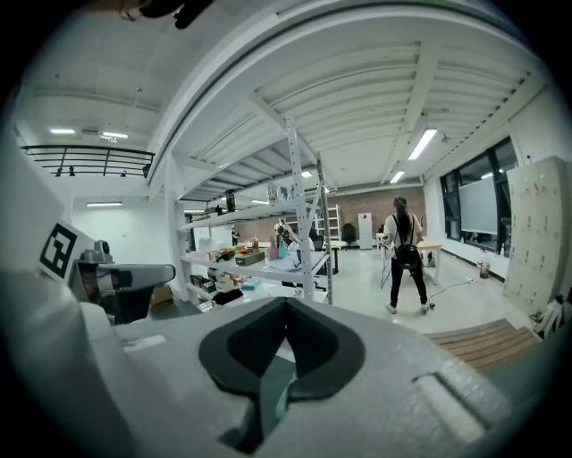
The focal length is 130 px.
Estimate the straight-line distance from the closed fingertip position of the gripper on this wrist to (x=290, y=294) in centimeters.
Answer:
133.0

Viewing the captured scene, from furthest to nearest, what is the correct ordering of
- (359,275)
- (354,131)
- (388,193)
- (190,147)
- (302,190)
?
(388,193)
(359,275)
(354,131)
(190,147)
(302,190)

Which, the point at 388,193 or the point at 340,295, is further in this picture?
the point at 388,193

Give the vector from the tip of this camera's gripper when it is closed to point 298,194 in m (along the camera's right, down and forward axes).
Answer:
(0.069, -0.235, 0.579)

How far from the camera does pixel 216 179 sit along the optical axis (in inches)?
46.88

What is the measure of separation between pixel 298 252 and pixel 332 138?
2.368 meters

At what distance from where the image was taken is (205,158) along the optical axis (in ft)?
7.786

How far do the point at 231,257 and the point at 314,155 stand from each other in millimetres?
1232

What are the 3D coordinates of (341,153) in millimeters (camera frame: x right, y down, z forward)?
(1264, -1756, 2749)

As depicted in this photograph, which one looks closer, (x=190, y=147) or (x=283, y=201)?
(x=283, y=201)

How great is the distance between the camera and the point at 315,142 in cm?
232.7

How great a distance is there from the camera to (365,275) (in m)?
2.771

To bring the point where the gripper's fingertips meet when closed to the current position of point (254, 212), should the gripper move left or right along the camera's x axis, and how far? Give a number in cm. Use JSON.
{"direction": "left", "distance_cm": 20.0}

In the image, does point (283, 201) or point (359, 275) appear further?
point (359, 275)

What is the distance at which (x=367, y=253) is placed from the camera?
173.87 inches

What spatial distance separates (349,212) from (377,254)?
6.372 feet

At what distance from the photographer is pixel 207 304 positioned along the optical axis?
70.19 inches

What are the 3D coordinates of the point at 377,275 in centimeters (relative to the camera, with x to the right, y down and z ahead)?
(204.3, 102.2, 263.5)

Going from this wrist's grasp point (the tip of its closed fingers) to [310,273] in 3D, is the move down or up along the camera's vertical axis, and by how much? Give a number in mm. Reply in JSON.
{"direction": "down", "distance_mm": 179}

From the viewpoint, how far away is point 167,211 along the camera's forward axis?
1.550 meters

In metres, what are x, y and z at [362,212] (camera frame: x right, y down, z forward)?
(2.906, -0.665, 4.796)

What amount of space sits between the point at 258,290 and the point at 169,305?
4.814 feet

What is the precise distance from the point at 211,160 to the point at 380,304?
4.081m

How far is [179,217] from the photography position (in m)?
1.667

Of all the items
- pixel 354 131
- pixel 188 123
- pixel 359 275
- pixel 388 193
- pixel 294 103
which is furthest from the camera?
pixel 388 193

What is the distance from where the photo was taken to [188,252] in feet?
5.506

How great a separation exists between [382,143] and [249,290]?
361.6 cm
